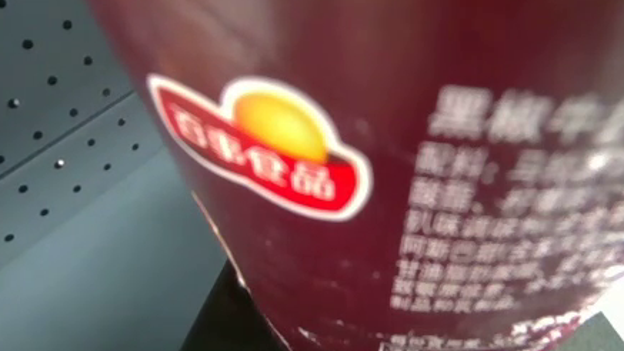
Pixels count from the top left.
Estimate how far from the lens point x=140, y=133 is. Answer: 13.4 inches.
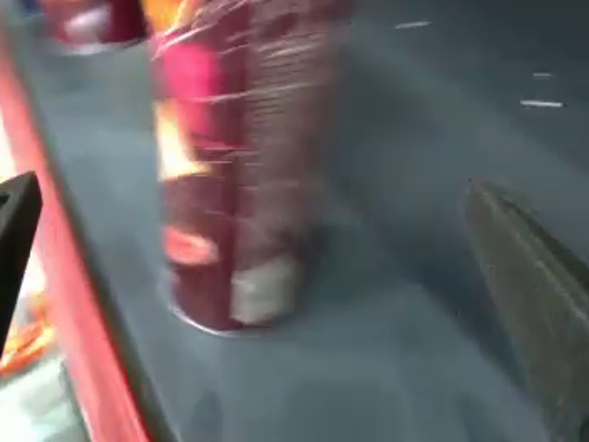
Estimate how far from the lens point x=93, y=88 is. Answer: 15.0 inches.
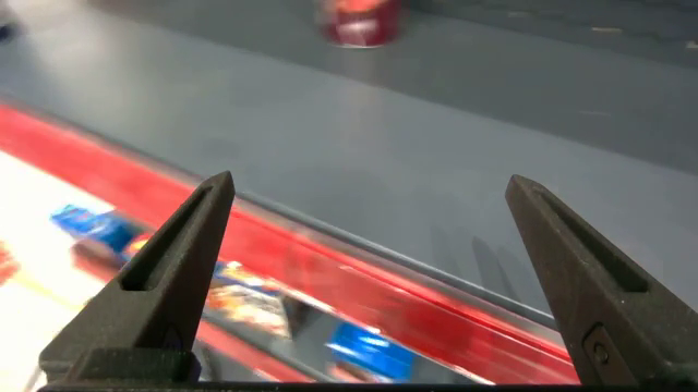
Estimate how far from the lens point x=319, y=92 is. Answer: 10.2 inches.
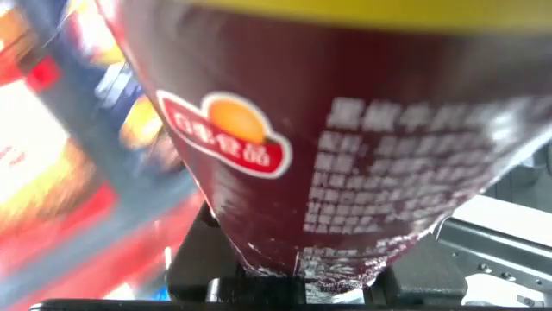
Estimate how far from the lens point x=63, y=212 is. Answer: 8.7 inches.
